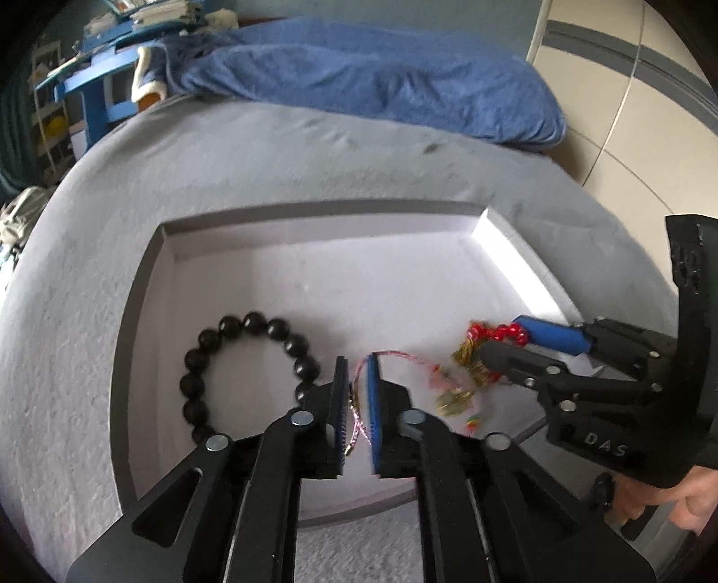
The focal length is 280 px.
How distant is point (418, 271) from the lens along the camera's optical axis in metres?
0.211

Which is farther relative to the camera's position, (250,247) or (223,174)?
(223,174)

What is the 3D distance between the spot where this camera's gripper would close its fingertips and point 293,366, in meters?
0.039

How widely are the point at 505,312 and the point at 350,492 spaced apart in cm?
17.2

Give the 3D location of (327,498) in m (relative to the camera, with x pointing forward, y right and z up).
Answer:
(0.103, -0.015, -0.094)

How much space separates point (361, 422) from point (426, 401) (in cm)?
3.9

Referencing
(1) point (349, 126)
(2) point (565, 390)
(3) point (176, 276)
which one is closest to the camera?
(2) point (565, 390)

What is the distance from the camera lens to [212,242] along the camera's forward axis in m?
0.182

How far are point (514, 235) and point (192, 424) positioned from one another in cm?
27.6

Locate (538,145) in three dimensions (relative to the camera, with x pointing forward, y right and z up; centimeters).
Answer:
(67.5, 59.5, 50.1)

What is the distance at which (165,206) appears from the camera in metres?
0.221

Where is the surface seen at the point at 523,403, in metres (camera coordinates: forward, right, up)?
(0.149, 0.108, -0.070)

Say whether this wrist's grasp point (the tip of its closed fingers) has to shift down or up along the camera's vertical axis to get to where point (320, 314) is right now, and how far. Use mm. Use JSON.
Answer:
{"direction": "up", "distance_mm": 24}

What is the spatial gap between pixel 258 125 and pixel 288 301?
0.414 meters

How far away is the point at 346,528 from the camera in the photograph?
0.095 m

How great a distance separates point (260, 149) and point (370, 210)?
23.5 centimetres

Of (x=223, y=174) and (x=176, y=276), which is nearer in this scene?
(x=176, y=276)

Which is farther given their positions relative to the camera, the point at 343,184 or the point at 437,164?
the point at 437,164

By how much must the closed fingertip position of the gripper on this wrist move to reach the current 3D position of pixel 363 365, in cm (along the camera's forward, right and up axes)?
(2.4, 0.2, -0.4)

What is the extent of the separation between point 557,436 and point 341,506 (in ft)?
0.325

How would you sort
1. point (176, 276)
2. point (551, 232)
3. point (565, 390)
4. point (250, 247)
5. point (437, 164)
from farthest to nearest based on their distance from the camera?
point (437, 164) > point (551, 232) > point (250, 247) > point (176, 276) > point (565, 390)

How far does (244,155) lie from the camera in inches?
12.33

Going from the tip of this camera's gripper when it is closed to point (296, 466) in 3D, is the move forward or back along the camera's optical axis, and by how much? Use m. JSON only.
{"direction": "back", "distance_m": 0.073}

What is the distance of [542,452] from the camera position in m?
0.127

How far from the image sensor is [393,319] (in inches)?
7.01

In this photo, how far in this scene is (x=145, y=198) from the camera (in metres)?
0.224

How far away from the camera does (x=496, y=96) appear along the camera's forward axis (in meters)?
0.603
